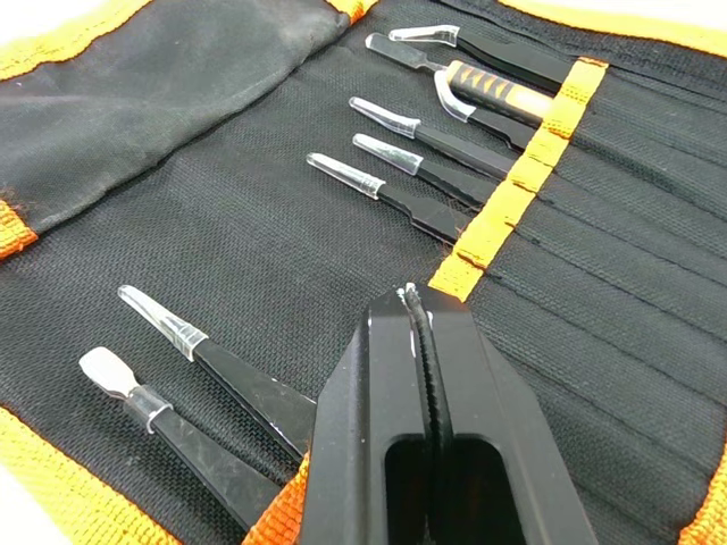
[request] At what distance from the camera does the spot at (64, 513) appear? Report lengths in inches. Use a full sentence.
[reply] In camera coordinates, the spot at (64, 513) has a depth of 3.2 in.
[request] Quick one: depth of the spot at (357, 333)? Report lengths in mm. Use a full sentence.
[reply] The estimated depth of the spot at (357, 333) from the camera is 82 mm.
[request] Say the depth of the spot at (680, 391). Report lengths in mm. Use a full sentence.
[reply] The spot at (680, 391) has a depth from the camera of 96 mm.
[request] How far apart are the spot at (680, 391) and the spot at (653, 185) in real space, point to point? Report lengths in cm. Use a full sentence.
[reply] Measured in 3D, the distance from the spot at (680, 391) to the spot at (653, 185) is 6.3 cm.
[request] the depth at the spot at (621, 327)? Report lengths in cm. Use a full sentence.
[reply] The depth of the spot at (621, 327) is 10.4 cm.
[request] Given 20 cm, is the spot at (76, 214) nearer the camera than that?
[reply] yes
